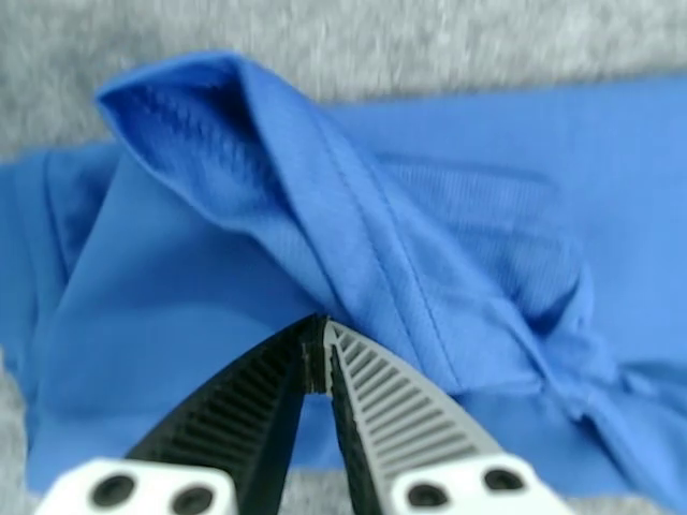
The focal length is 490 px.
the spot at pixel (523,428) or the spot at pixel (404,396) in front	The spot at pixel (404,396)
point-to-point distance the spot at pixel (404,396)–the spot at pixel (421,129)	63 mm
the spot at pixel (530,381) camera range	126 mm
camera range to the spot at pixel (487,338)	122 mm
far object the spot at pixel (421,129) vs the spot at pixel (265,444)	The spot at pixel (421,129)
